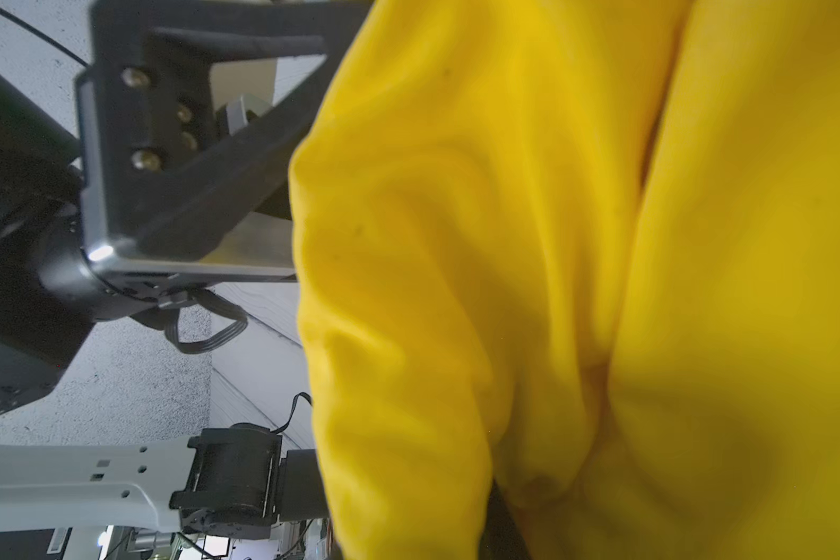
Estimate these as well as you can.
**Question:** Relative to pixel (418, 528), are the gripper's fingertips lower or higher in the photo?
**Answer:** The gripper's fingertips are higher in the photo.

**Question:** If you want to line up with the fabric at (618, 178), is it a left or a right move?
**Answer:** Hmm, right.

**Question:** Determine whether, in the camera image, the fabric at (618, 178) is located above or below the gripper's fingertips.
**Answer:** The fabric at (618, 178) appears above the gripper's fingertips in the camera image.

